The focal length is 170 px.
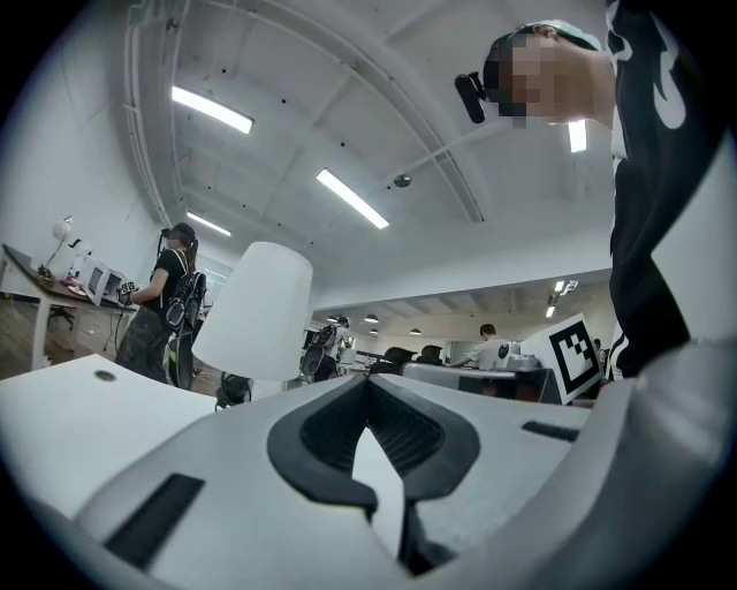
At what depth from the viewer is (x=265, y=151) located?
7.236ft

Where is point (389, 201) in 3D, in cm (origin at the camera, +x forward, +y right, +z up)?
(289.4, 40.0, 167.5)

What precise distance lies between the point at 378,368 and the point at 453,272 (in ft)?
7.49

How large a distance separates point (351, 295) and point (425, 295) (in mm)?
2119

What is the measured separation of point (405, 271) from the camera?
3611mm

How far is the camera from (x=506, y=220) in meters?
2.30

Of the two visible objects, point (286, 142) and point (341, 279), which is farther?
point (341, 279)

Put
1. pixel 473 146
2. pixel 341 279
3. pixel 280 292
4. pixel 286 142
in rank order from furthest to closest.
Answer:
pixel 341 279, pixel 286 142, pixel 473 146, pixel 280 292

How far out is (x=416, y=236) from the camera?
3580mm

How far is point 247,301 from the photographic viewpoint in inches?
7.44

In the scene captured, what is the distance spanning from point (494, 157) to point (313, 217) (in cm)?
360.4

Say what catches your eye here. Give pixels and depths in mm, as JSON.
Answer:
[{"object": "shade", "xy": [256, 310], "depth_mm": 190}]

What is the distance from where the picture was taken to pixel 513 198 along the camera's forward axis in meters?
2.04

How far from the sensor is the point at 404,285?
3548mm

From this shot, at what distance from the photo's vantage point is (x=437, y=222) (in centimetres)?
312.5

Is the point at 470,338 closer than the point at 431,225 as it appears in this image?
No

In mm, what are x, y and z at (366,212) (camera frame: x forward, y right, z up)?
(2268, -11, 1127)

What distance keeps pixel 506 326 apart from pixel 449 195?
17.574ft
